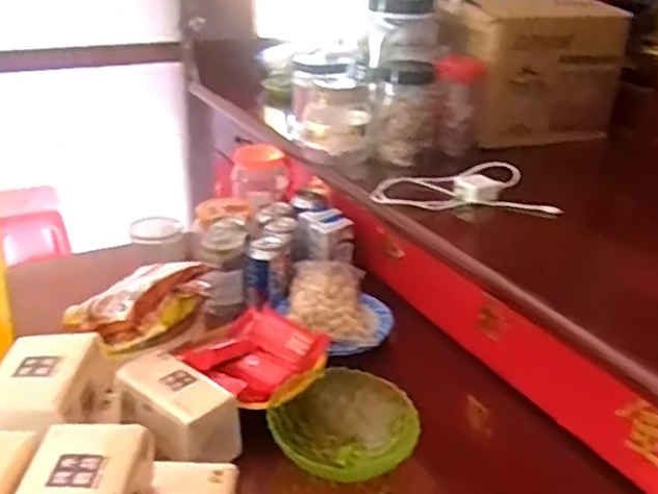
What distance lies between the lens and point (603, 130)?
121.9 centimetres

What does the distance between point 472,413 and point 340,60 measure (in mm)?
631

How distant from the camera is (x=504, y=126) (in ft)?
3.83

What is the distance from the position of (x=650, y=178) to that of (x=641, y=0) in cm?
30.6

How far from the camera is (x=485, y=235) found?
4.388ft

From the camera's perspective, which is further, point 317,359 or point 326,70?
point 326,70

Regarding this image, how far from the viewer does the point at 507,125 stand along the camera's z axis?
1.17 m

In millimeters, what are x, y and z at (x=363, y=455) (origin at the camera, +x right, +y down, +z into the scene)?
(39, 231, 773)

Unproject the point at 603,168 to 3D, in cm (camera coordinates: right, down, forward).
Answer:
(50.0, -14.3, 127.5)

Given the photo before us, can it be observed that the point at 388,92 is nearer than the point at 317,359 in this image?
No

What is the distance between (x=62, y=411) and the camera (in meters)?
0.66

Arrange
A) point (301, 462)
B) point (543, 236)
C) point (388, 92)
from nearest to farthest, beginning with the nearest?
point (301, 462) < point (388, 92) < point (543, 236)

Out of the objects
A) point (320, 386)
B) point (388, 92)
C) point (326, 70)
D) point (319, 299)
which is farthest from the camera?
point (326, 70)

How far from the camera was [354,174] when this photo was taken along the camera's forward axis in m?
1.18

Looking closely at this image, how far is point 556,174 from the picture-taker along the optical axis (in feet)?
4.08

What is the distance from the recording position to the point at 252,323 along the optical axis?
3.063ft

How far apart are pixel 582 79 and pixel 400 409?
2.171 ft

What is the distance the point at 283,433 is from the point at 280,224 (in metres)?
0.46

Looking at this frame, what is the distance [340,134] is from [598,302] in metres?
0.63

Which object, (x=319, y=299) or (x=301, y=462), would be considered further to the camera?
(x=319, y=299)

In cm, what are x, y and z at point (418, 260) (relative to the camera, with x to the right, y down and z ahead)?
(13.6, 2.0, 106.9)

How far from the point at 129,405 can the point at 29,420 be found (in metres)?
0.14

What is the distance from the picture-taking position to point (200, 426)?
713 mm
